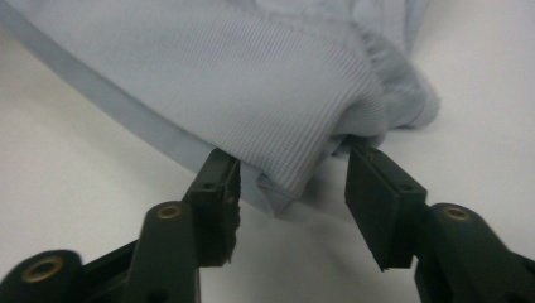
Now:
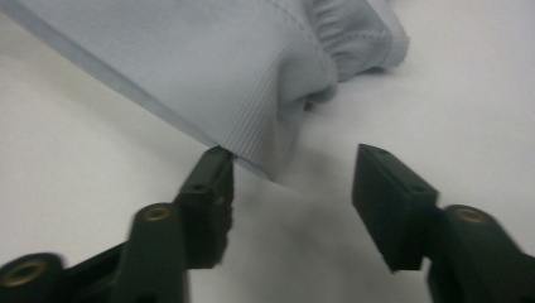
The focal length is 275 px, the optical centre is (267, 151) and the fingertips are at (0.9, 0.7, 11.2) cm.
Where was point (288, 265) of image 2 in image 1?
out of view
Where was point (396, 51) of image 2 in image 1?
[429, 108]
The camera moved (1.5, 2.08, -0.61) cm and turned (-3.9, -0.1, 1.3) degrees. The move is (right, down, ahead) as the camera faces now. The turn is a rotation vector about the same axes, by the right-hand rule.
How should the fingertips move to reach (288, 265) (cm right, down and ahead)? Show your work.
Same point in image 1: out of view, so can't triangulate
Depth ~ 12.8 cm
Right of the camera = (x - centre x) * depth / focal length = (288 - 267) * 12.8 / 275 = 1.0 cm
Down from the camera = (y - centre y) * depth / focal length = (265 - 151) * 12.8 / 275 = 5.3 cm
Offset = (right, down, depth) - fingertips = (1.0, 5.3, 12.8) - (0.9, 0.7, 11.2) = (0.1, 4.6, 1.6) cm
Is that point where the fingertips would close? no
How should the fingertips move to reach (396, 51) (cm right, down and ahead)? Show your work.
Same point in image 1: (429, 108)
Lens distortion: small
Without the rotation = (429, 108) rotated by (3.9, 0.1, -1.3) degrees = (431, 85)
Parallax in x = 431 - 396 = 35 px
Pixels from centre = 431 - 267 = 164 px
Depth = (focal length * move right - pixels from centre * move ahead) / parallax = (275 * 1.5 - 164 * (-0.61)) / 35 = (412.5 - (-100.04)) / 35 = 512.54 / 35 = 14.6 cm
Right of the camera = (x - centre x) * depth / focal length = (396 - 267) * 14.6 / 275 = 6.8 cm
Down from the camera = (y - centre y) * depth / focal length = (51 - 151) * 14.6 / 275 = -5.3 cm
Offset = (right, down, depth) - fingertips = (6.8, -5.3, 14.6) - (0.9, 0.7, 11.2) = (5.9, -6.0, 3.4) cm
Is that point where the fingertips would close? no
